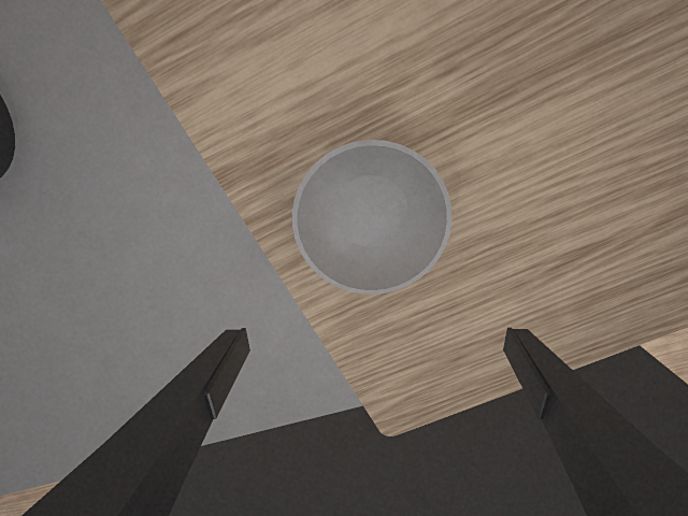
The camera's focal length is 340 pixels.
- how far between the bowl near (372,216) and point (333,399)
Measure in centimetres.
- 16.7 cm
- From this vantage point, how far off is point (144,328)? Measure in centimetres.
- 27.3 cm
- How far off is the bowl near (372,216) from whoever took this picture? Measure in centimetres.
- 22.6 cm
- Let me know the depth of point (280,180). Measure in centimetres.
- 22.4 cm
- What distance is point (284,187) from the camera at? Measure in centimetres.
- 22.6 cm
